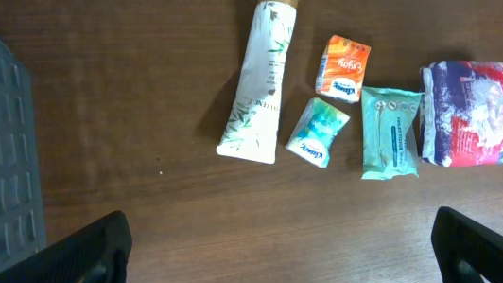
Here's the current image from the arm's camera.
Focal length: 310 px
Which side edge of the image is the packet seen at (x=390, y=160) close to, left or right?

Right.

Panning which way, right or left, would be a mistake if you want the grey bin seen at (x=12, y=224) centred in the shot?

Right.

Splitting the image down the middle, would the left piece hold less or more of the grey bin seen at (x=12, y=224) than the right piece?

More.

